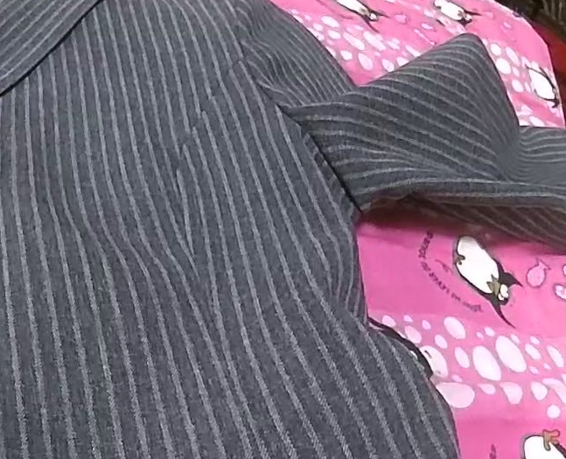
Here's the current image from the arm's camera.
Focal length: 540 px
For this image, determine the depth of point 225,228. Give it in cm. Maybe 24.1 cm.
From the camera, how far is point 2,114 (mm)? 256 mm or so.
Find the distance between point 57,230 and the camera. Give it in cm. Roughly 20.8 cm from the viewpoint.
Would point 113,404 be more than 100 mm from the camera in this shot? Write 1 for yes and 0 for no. 1
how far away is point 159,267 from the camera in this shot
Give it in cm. I'd estimate 21.4 cm.
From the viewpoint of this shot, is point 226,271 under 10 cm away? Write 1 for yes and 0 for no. 0
